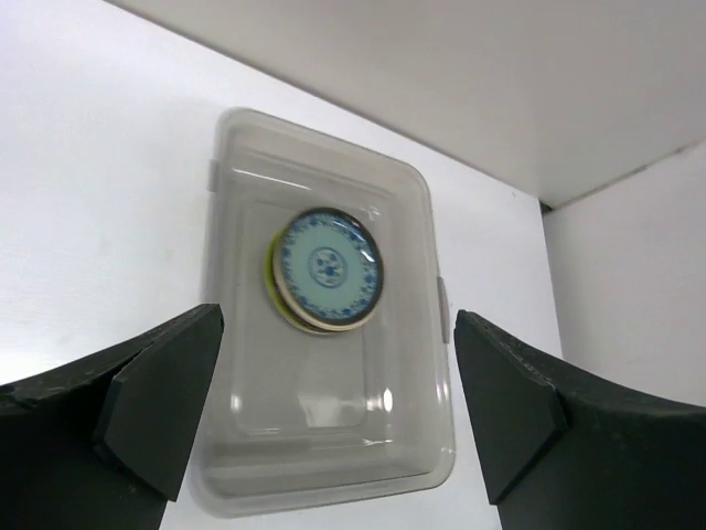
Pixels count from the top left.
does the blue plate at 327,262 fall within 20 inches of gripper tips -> Yes
